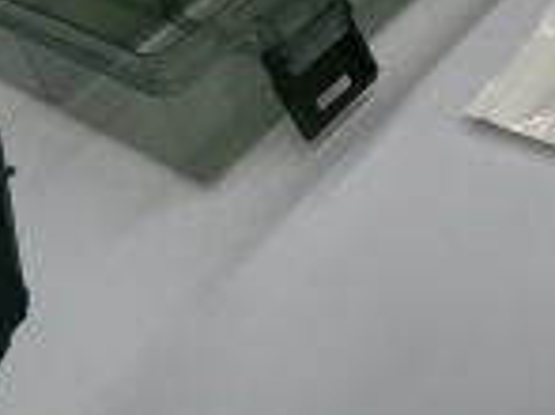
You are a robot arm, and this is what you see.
The depth of the point at x=179, y=273 is 189 millimeters.
From the viewpoint of this photo, the point at x=220, y=307 is 179 millimeters away.
The distance between the lens and the point at x=511, y=250 is 172 millimeters.
The point at x=522, y=194 is at a depth of 181 millimeters.
The actual distance between the point at x=179, y=273 and the point at x=371, y=164 is close to 53 millimeters.
